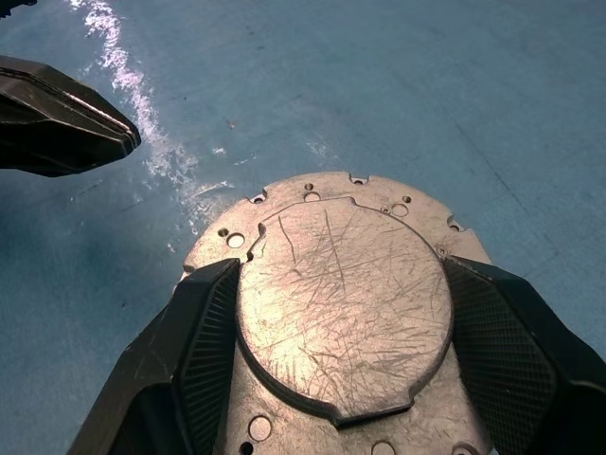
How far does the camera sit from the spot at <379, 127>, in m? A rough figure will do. Around 0.20 m.
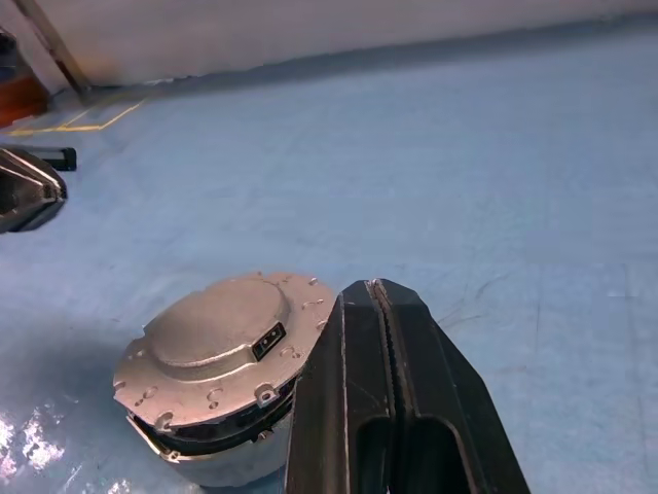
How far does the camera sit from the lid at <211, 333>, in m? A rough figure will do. Around 0.16 m.
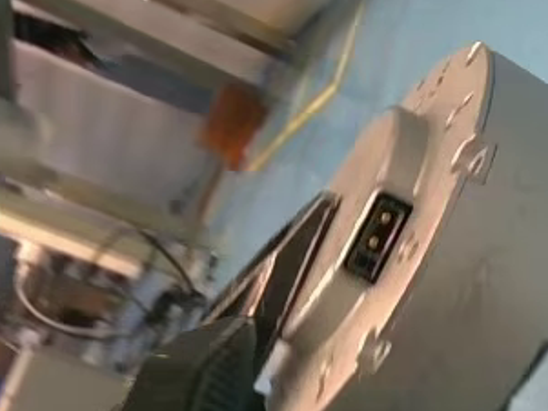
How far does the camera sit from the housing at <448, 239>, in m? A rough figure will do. Around 0.09 m.
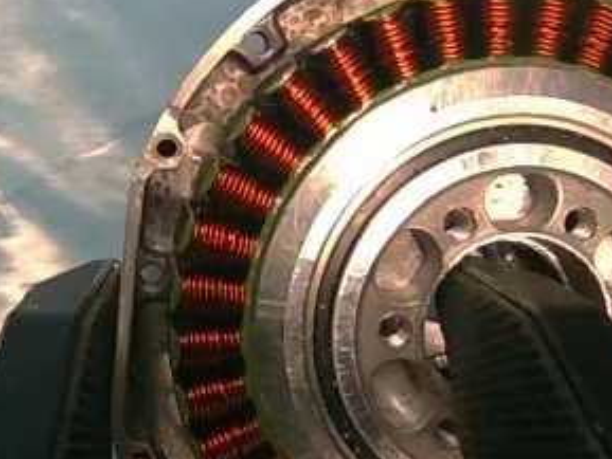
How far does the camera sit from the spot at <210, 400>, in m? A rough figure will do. Around 0.10 m.
